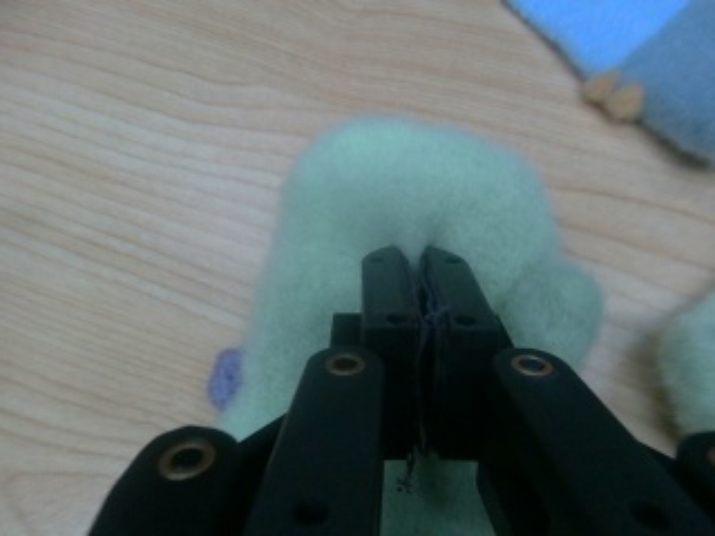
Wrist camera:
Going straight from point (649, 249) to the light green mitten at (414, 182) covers 0.07 m.
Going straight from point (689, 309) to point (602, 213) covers 0.03 m.
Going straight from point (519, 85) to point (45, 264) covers 0.15 m.
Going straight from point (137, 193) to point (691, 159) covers 0.16 m.
